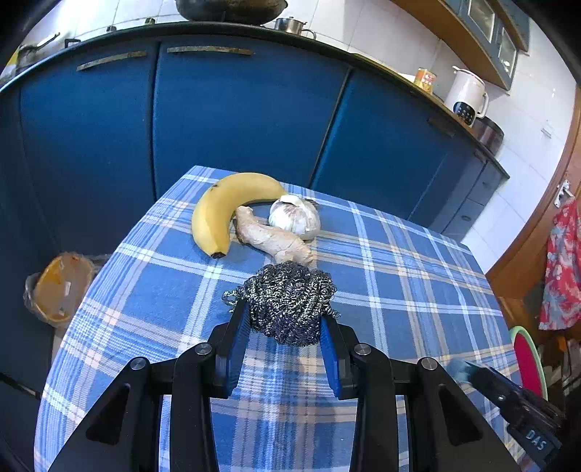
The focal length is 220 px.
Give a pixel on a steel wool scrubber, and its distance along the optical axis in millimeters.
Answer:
(291,293), 110 millimeters

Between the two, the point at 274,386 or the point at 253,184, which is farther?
the point at 253,184

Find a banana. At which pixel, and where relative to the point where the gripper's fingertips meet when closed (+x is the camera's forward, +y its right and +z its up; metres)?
(214, 214), offset (0.062, -0.064, 0.065)

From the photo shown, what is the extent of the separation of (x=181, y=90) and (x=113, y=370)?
16.86 inches

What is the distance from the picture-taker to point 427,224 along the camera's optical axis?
859mm

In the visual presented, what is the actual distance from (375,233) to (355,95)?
339 millimetres

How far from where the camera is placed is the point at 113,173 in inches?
14.19

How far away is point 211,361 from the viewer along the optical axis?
0.071 m

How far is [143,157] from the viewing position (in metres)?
0.366

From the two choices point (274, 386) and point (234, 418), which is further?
point (274, 386)

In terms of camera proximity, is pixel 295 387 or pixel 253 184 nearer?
pixel 295 387

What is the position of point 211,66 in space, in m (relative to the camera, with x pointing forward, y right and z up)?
(0.285, -0.131, 0.325)

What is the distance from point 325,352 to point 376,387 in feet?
0.121

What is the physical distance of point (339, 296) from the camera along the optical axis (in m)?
0.198

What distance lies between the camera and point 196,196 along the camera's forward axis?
0.834 feet

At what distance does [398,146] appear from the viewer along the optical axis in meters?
0.519

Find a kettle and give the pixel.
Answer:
(467, 95)

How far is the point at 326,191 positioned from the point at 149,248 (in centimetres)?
48.8

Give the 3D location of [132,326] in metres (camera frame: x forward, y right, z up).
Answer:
(0.128, -0.111, -0.057)

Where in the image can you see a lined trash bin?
[59, 290]

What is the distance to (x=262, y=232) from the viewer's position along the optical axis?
8.08 inches

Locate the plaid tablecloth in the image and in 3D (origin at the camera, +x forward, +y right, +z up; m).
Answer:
(399, 290), at (0.219, 0.125, -0.046)
